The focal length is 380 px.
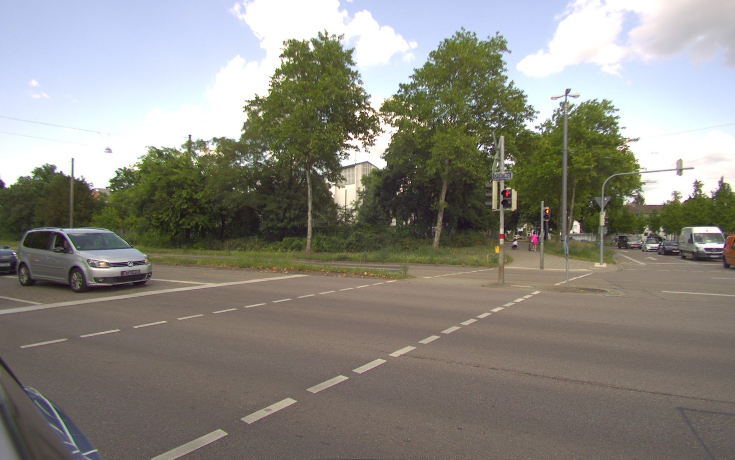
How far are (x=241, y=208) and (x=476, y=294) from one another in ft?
78.3

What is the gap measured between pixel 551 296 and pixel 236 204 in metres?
24.6

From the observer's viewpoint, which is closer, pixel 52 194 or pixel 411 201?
pixel 411 201

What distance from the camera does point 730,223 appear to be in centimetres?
3317

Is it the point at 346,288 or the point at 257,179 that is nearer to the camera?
the point at 346,288

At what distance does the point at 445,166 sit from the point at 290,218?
1310 cm

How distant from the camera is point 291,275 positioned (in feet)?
44.4

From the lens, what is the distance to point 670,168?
21.1 meters

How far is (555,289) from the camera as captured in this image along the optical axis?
34.1ft

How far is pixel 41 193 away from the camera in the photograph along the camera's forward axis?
55.3 meters

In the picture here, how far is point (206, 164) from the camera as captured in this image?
33150mm

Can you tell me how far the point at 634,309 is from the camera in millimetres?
7643

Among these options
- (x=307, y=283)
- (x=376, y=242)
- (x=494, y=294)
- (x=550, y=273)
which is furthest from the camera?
(x=376, y=242)

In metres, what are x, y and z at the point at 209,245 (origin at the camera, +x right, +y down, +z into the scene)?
(-13.07, 1.39, 32.75)

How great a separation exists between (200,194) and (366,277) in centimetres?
2225

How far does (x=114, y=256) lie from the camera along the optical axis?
32.7ft

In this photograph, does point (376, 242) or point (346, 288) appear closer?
point (346, 288)

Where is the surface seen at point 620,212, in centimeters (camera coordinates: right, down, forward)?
(4094, -256, 6038)

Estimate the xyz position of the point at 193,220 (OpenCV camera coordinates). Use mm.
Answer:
(-13864, -614, 31383)

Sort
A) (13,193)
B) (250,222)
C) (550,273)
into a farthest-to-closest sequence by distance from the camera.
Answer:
(13,193), (250,222), (550,273)

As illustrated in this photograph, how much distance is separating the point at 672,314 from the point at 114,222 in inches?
2154

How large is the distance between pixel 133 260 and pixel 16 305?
255cm

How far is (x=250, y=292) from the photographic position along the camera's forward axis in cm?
965
